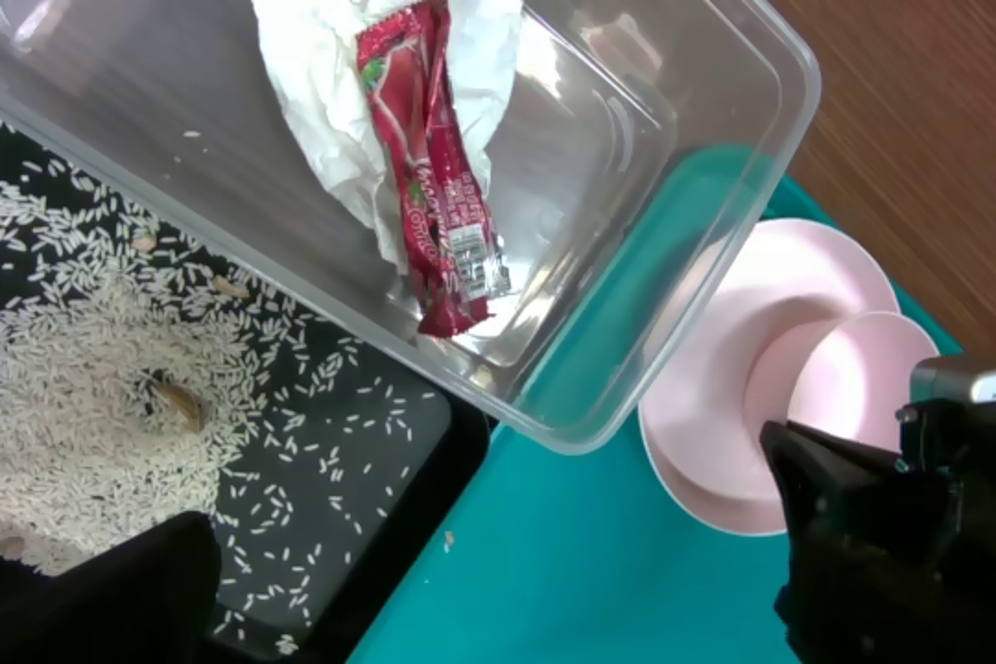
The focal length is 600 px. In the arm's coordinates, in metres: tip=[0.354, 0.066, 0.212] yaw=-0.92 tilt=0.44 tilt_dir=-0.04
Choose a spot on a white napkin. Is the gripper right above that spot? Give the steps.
White napkin: at (310, 28)
Spot straight below the gripper: (381, 351)
Error right in the image ≈ -0.029 m
Error up in the image ≈ 0.137 m
Image right, in the arm's axes = (cos(yaw), sin(yaw)) = (cos(-0.92), sin(-0.92)) = (0.606, -0.796)
Image up, in the arm's axes = (-sin(yaw), cos(yaw)) = (0.796, 0.606)
Move = error right × image right + error up × image up = -0.029 × (0.606, -0.796) + 0.137 × (0.796, 0.606) = (0.091, 0.106) m
Target = tip + move = (0.354, 0.066) + (0.091, 0.106) = (0.445, 0.172) m
Distance to move = √(0.091² + 0.106²) = 0.140 m
Lined up (within 0.02 m)? 0.140 ≥ 0.02, so no
